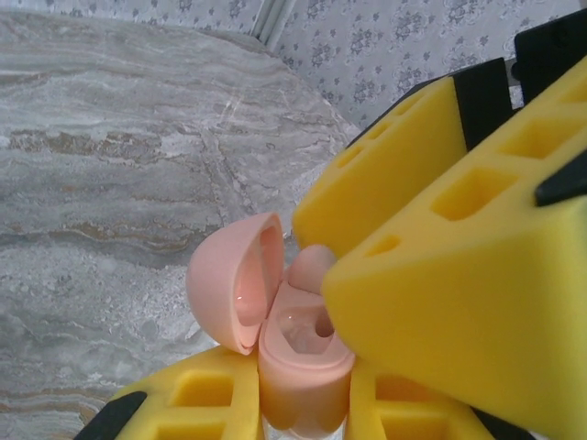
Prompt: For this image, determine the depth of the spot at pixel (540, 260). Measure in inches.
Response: 1.5

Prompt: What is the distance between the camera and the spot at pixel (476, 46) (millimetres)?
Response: 555

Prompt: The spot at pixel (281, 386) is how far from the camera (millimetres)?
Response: 67

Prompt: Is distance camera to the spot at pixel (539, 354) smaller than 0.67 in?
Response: no

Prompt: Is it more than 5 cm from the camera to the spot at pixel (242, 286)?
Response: yes

